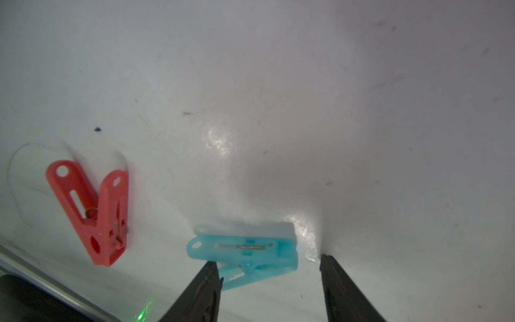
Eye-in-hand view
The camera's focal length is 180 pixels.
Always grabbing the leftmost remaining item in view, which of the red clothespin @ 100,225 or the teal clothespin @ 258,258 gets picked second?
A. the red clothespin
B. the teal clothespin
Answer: B.
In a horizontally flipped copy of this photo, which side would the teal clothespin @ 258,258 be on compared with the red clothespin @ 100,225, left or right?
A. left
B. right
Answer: A.
